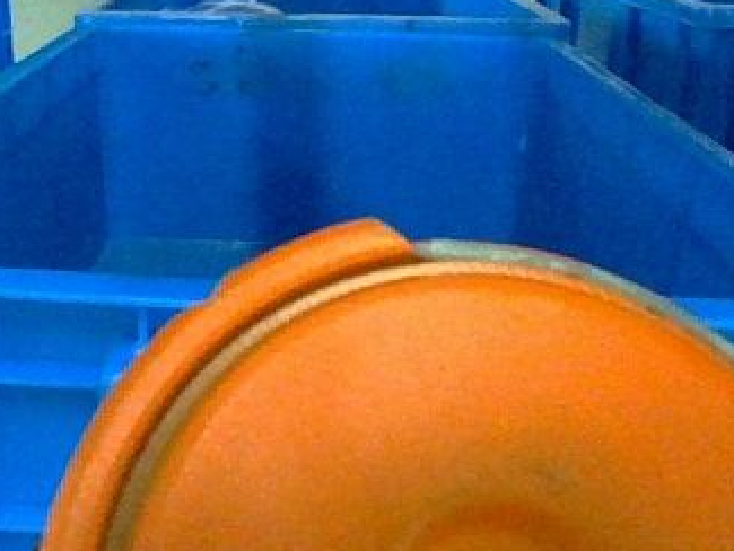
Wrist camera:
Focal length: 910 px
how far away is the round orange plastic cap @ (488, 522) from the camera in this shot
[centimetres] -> About 7.7 centimeters from the camera.
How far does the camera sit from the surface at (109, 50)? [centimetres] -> Depth: 59.4 centimeters.
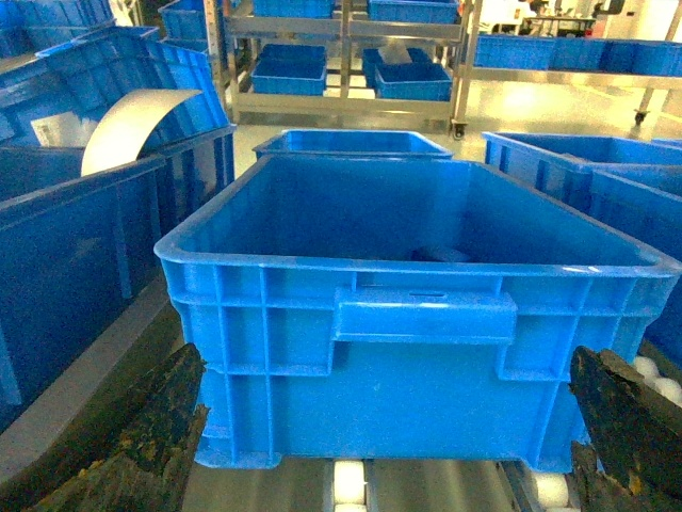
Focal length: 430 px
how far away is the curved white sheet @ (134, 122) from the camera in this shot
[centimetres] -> About 56.2 centimeters from the camera.
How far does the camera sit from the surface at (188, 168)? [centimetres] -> Depth: 74.0 centimeters.
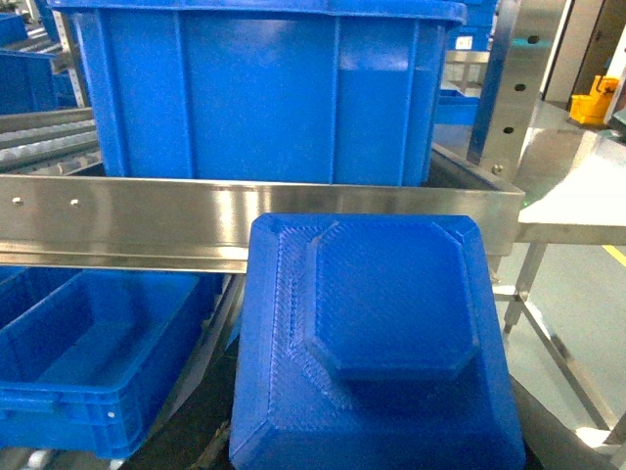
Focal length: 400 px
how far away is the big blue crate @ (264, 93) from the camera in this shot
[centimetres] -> About 34.9 centimeters from the camera.
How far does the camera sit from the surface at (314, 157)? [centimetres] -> Depth: 37.3 centimeters.
